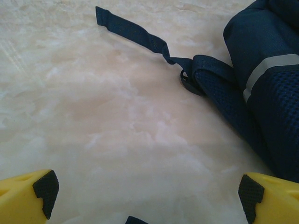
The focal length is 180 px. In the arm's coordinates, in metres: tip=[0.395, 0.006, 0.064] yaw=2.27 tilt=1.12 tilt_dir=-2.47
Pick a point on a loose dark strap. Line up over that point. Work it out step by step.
Loose dark strap: at (136, 35)
Where the gripper would land: (143, 203)
Error right in the picture: about -0.014 m
Error up in the picture: about 0.196 m
Picture right, in the arm's axes = (cos(yaw), sin(yaw)) = (cos(2.27), sin(2.27)) = (-0.644, 0.765)
Picture up, in the arm's axes = (-sin(yaw), cos(yaw)) = (-0.765, -0.644)
Move = error right * picture right + error up * picture up = -0.014 * (-0.644, 0.765) + 0.196 * (-0.765, -0.644) = (-0.141, -0.137) m
Goal = tip + move = (0.395, 0.006) + (-0.141, -0.137) = (0.254, -0.131) m
Distance to move = sqrt((-0.141)^2 + (-0.137)^2) = 0.197 m
Lined up to begin with (within 0.02 m)? 0.197 >= 0.02, so no
